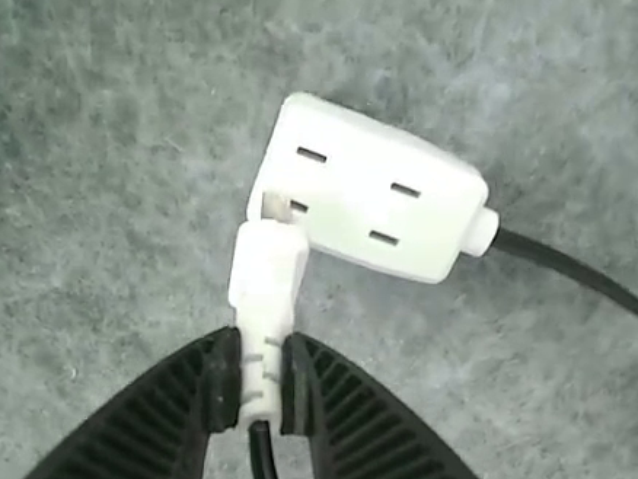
Q1. Estimate the distance from the camera to the white plug at (262, 283). (in centimetres) Leave out the unit.
A1. 14.0

Q2. Work out how far point (0, 189) is from the camera's viewpoint. (in centimetres) Leave out the unit.
A2. 16.2

Q3. Does point (512, 373) sit beyond the 28 centimeters mark from the camera?
A3. no

Q4. For this image, determine the depth of point (9, 61). (in centimetres) Leave out the unit.
A4. 14.9

Q5. The white outlet block at (369, 194) to the white plug at (262, 283), how far, in centimetres? Leave out the unit.
A5. 3.1

Q6. Depth check: which is nearer the camera, point (359, 369) or point (526, 217)?
A6. point (359, 369)

Q7. What is the depth value of point (436, 389), in centimetres? Leave out the unit.
A7. 18.8

